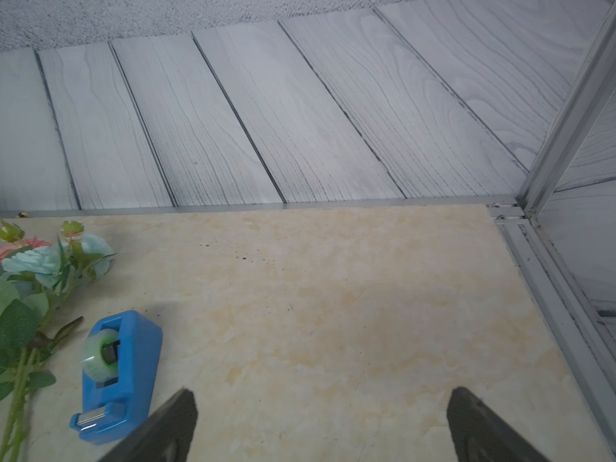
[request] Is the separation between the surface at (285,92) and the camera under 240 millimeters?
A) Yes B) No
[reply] B)
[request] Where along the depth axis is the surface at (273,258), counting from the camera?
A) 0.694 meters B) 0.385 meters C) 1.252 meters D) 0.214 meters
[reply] B)
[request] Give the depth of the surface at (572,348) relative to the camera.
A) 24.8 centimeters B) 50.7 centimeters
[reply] A)
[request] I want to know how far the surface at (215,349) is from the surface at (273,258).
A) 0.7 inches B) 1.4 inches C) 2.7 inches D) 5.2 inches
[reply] D)
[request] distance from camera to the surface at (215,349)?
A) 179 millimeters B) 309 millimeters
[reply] B)
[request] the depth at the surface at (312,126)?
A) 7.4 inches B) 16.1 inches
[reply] B)
